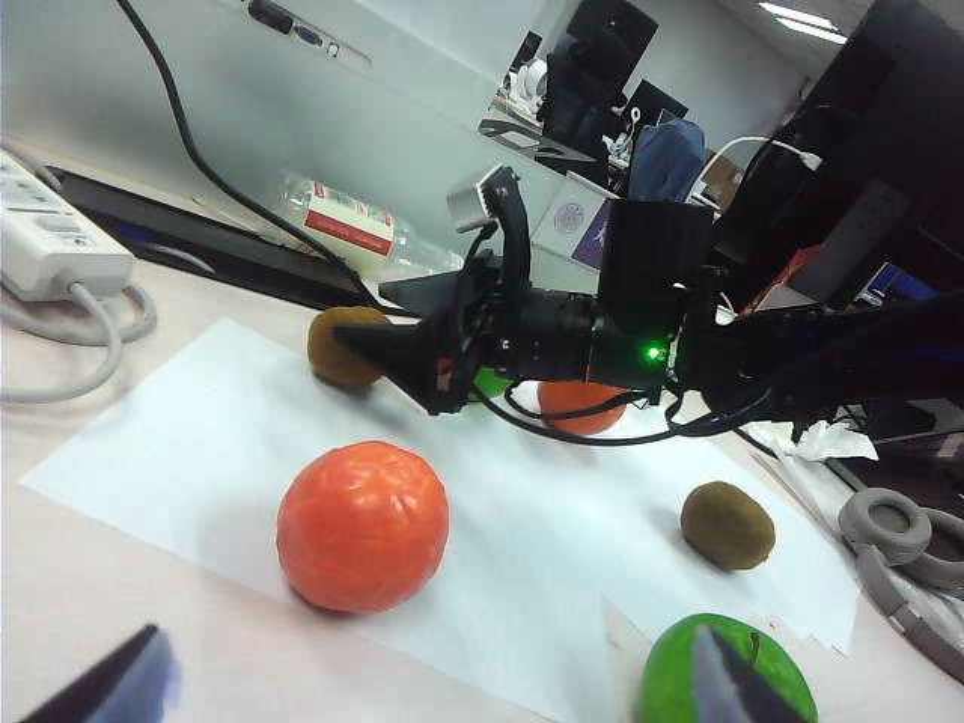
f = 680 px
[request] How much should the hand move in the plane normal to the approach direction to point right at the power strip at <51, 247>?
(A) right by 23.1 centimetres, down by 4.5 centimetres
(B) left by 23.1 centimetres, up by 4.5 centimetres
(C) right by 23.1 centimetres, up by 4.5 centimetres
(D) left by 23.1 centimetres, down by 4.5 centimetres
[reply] D
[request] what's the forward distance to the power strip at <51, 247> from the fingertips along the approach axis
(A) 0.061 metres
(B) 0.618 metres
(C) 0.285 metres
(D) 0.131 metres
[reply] C
